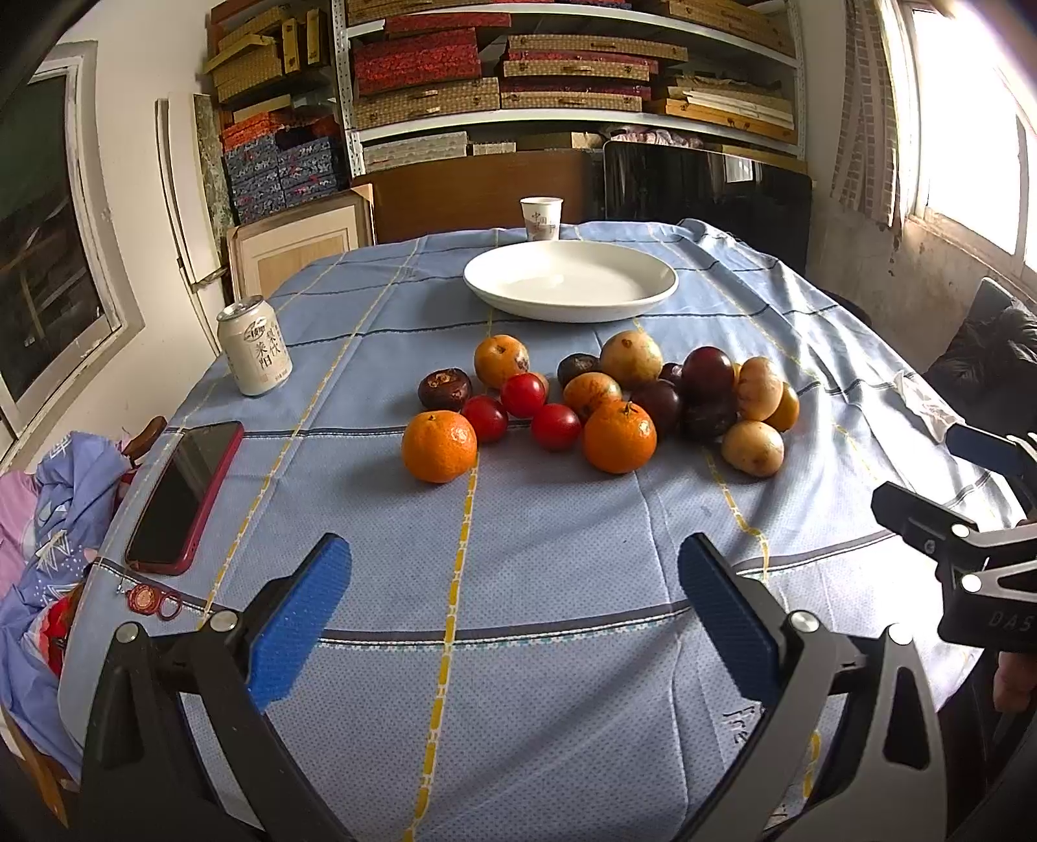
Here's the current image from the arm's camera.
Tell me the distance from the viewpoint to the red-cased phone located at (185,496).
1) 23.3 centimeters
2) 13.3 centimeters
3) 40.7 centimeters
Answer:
1)
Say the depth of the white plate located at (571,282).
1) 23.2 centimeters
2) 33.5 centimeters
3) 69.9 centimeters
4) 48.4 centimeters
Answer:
4)
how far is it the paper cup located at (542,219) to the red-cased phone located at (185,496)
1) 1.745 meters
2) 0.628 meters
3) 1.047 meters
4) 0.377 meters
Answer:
2)
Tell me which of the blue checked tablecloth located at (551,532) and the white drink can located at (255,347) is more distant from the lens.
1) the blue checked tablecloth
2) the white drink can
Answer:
2)
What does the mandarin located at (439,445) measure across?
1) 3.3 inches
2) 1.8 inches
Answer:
2)
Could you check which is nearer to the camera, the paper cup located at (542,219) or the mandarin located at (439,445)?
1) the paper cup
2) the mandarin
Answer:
2)
